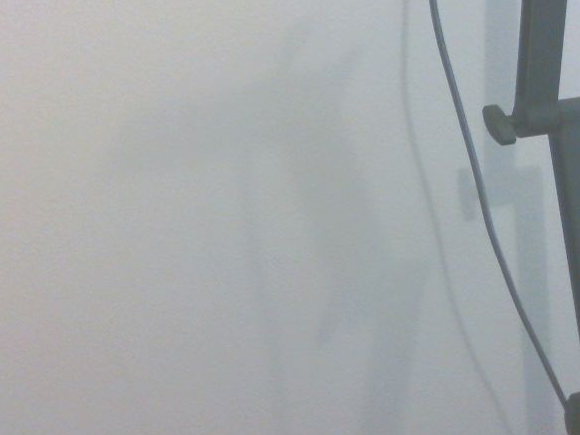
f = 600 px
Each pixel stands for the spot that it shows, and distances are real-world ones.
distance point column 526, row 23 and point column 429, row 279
About 24.9 centimeters.
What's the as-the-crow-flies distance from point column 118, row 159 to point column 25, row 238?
About 10.4 centimeters.
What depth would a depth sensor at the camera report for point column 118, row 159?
About 51.5 centimeters.
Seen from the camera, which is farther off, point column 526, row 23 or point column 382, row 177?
Point column 382, row 177.
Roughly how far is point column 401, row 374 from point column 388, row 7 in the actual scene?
About 34.9 centimeters.
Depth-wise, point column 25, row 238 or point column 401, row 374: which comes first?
Point column 25, row 238.
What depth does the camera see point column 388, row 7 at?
About 52.4 centimeters.
